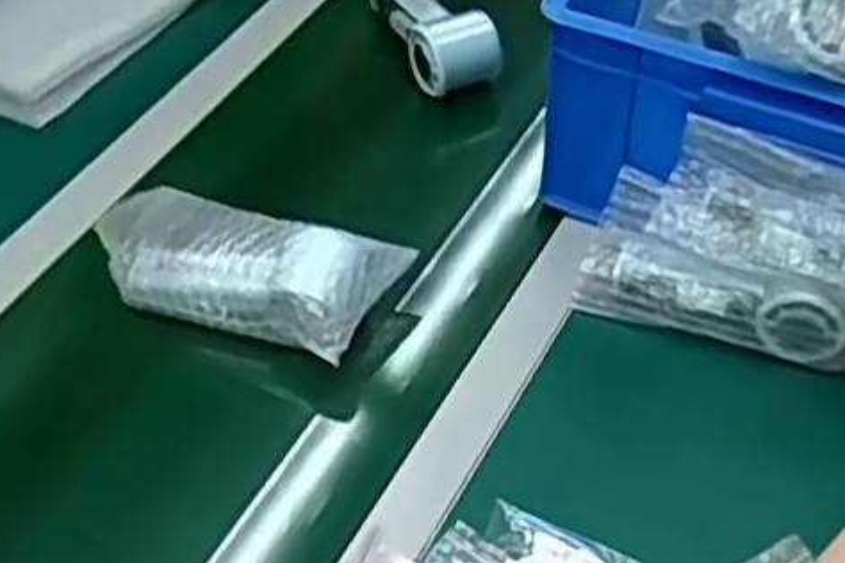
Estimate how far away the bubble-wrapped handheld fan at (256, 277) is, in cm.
75.6
